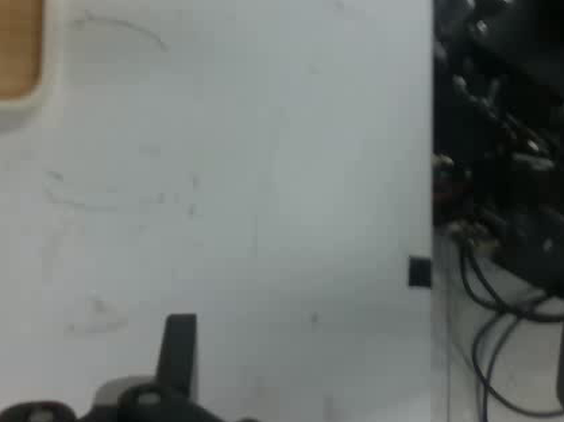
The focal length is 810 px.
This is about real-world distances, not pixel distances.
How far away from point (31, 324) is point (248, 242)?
0.13m

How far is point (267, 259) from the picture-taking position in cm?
47.1

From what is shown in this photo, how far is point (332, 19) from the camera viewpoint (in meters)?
0.48

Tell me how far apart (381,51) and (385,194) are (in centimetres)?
8.5

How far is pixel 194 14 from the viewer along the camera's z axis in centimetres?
46.9

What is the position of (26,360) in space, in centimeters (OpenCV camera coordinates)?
(-14.2, 8.3, 44.9)

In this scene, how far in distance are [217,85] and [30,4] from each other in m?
0.11

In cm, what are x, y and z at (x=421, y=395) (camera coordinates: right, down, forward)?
(8.0, 10.7, 48.2)

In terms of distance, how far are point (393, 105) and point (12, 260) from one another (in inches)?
9.29

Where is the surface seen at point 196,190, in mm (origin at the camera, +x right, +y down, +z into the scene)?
(-49, -12, 466)

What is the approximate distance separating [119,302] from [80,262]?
1.25 inches

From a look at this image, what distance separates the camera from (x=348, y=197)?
47.8 centimetres

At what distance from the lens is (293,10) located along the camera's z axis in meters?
0.48

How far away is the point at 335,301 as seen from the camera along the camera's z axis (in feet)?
1.56

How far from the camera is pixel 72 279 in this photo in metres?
0.46

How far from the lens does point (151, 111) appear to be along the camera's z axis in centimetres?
46.4

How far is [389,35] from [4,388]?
298mm

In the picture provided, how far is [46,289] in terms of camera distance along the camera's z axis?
45.2 centimetres
